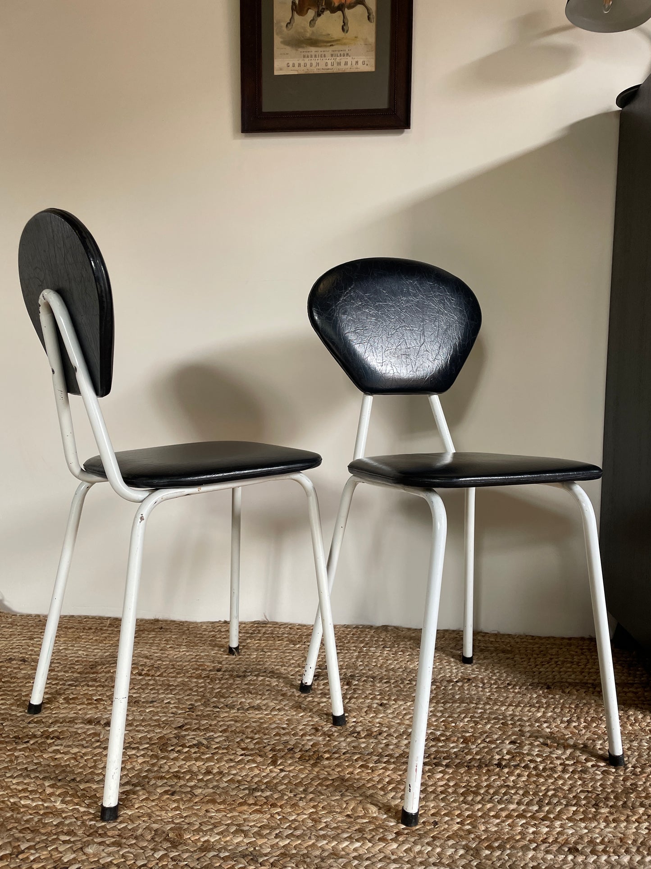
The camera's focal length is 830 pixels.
Tell me how far into the scene the stacking chair at 136,474 sits, measured from the camera.
Answer: about 1132 millimeters
Is pixel 517,110 further away from the camera than the black leatherette seat cushion at 470,470?
Answer: yes
Tell me the distance between the tubular metal chair frame at 145,507 and the stacking chair at 136,474.
Answer: about 47 millimeters
Roughly how far is pixel 640,703 from the chair back support bar at 91,404 in the actual scene?
Answer: about 1020 millimeters
Which one is more in the foreground, the chair back support bar at 91,404 or pixel 266,65?
Answer: the chair back support bar at 91,404
Straight-line distance, the white painted steel tube at 425,661 to the black leatherette seat cushion at 470,470?
Answer: about 264 millimeters
Let me know the depth of the tubular metal chair frame at 145,507.
Answer: about 1120 millimeters
Tell me the distance between pixel 447,175 and pixel 266,65.
Answer: about 431 millimeters
